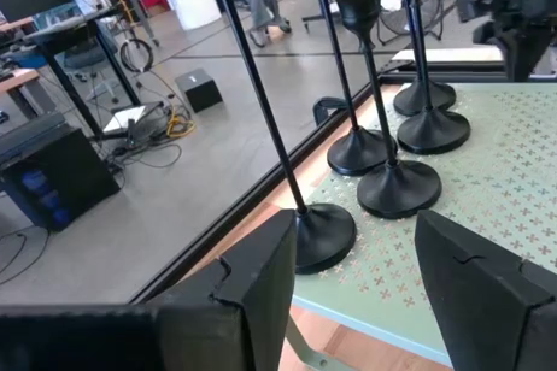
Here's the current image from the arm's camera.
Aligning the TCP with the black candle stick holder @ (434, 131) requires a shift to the right.
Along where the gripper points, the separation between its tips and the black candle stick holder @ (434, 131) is 0.247 m.
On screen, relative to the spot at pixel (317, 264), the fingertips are higher.
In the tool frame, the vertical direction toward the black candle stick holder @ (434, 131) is down.
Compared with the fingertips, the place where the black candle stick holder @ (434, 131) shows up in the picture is higher.
